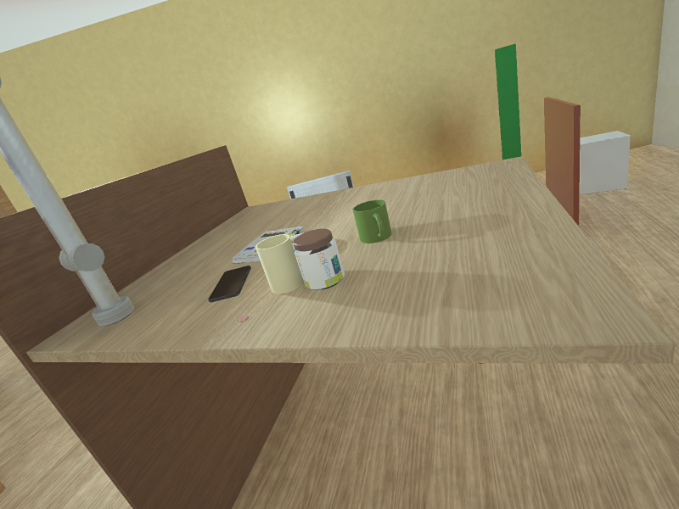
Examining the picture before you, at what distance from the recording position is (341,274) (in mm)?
701

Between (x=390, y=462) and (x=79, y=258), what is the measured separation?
3.993 ft

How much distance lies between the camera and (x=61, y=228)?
72.2 cm

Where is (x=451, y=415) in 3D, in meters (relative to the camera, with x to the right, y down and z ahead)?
(0.456, 0.657, 1.443)

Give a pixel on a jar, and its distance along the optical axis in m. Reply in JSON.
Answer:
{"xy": [318, 259], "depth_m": 0.662}

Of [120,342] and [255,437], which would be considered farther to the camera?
[255,437]

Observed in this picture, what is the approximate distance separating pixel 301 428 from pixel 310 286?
113.5cm

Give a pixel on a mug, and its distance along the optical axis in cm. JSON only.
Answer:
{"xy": [372, 221], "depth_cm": 82.4}

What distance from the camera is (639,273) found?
195.2 cm

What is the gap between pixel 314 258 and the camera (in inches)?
26.02

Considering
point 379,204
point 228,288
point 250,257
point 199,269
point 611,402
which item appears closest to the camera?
point 228,288

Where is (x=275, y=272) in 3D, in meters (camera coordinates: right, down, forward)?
(-0.128, 0.036, 0.704)

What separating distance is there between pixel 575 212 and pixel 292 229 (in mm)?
2136

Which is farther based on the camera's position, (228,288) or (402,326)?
(228,288)

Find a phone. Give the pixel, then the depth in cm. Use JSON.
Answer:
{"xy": [230, 284], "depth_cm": 81.4}

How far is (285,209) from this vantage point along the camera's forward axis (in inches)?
54.64

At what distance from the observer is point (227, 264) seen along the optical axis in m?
0.97

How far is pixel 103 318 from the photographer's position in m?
0.79

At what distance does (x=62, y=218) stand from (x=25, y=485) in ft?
5.82

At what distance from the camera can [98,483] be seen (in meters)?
1.58
